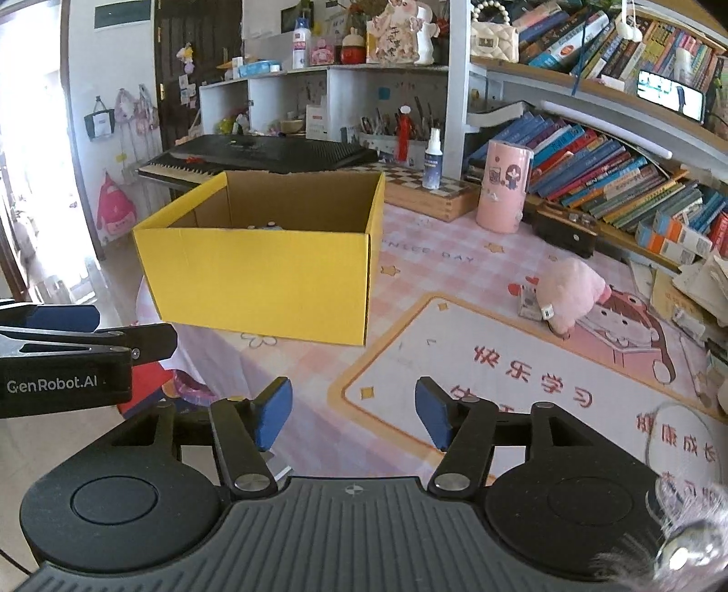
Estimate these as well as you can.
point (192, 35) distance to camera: 1413 mm
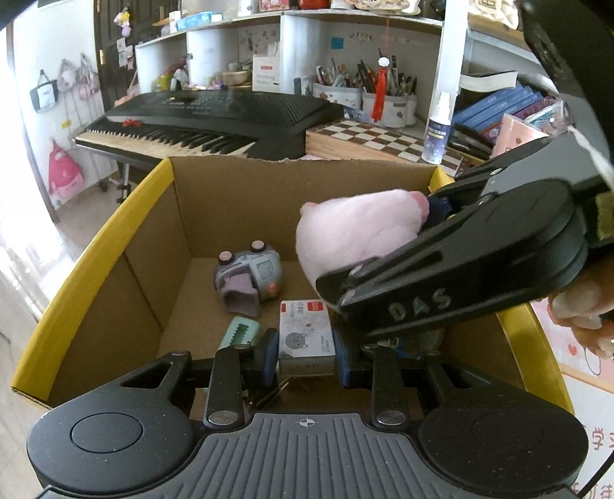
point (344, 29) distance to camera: 655 mm
